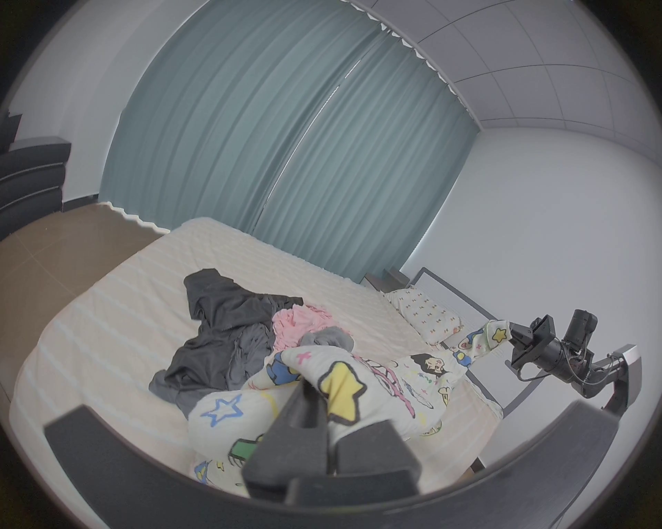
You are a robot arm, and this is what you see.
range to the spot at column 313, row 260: 1694 mm.
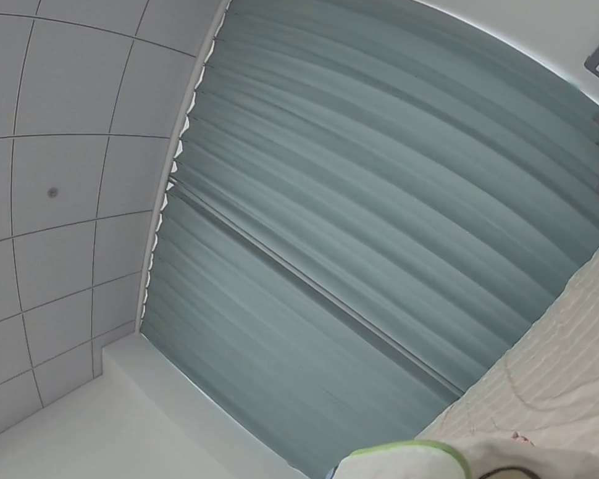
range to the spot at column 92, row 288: 2334 mm.
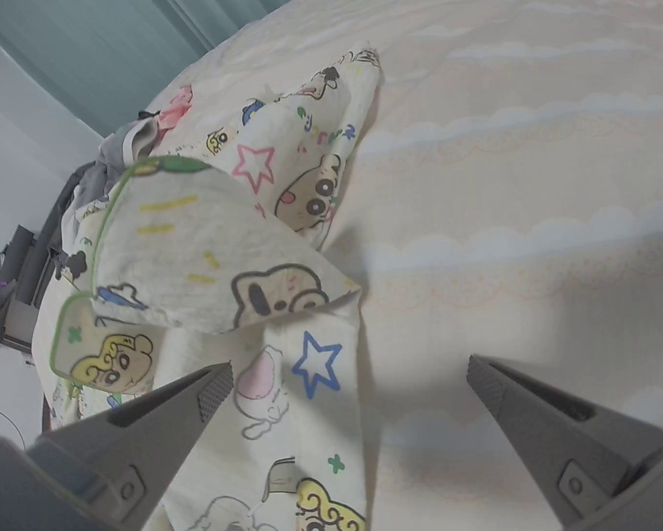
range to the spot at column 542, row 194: 87 mm.
